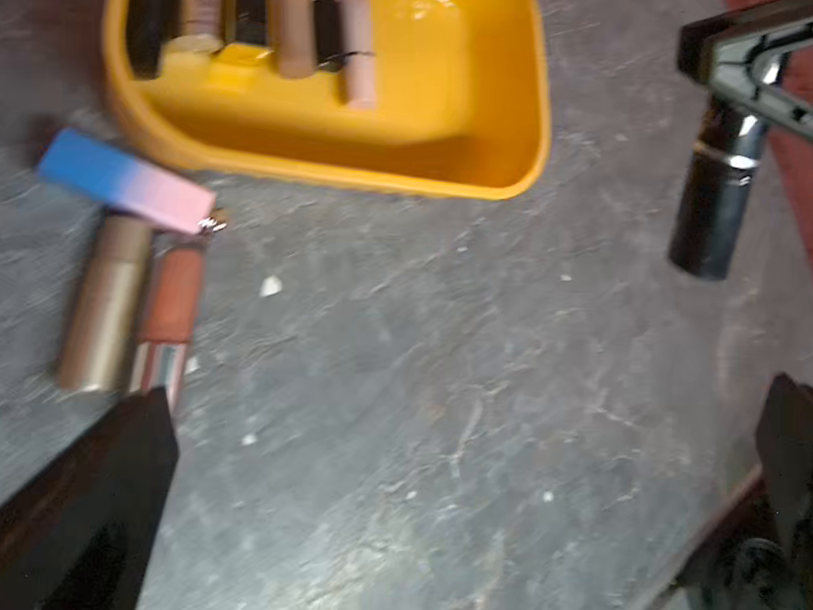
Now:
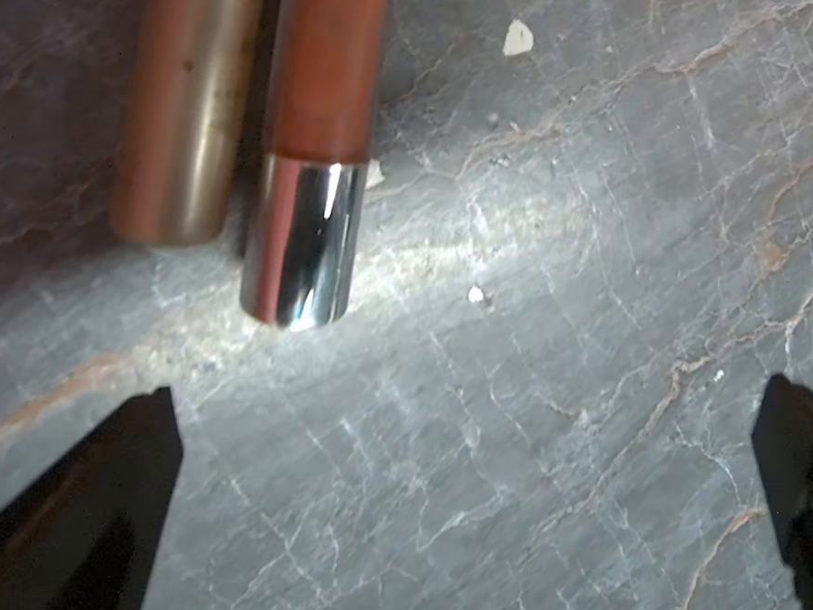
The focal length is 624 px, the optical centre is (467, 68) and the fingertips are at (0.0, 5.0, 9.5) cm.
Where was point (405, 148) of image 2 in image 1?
[210, 349]
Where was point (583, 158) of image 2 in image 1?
[310, 351]
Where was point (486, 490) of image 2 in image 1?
[258, 582]
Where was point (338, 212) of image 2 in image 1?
[174, 379]
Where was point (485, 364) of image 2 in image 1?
[256, 488]
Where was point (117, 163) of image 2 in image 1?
[58, 360]
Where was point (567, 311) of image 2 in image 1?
[306, 450]
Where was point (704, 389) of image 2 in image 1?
[403, 506]
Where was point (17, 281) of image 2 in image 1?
out of view
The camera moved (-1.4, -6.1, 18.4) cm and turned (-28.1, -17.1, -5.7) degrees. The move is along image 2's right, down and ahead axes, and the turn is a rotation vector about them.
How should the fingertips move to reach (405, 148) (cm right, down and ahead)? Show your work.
In image 1: (210, 349)
Lens distortion: small, but non-square pixels can throw off triangulation
Estimated depth ~ 15.2 cm
Right of the camera = (x - centre x) * depth / focal length = (405 - 467) * 15.2 / 624 = -1.5 cm
Down from the camera = (y - centre y) * depth / focal length = (148 - 68) * 15.2 / 624 = 1.9 cm
From the fingertips = (right, down, depth) - fingertips = (-1.5, 1.9, 15.2) - (0.0, 5.0, 9.5) = (-1.5, -3.1, 5.7) cm
Between the fingers? no
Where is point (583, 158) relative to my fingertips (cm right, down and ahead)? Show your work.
In image 1: (310, 351)
Lens distortion: small, but non-square pixels can throw off triangulation
Estimated depth ~ 17.2 cm
Right of the camera ~ 3.2 cm
Down from the camera ~ 2.3 cm
From the fingertips = (right, down, depth) - fingertips = (3.2, 2.3, 17.2) - (0.0, 5.0, 9.5) = (3.2, -2.7, 7.7) cm
Between the fingers? no
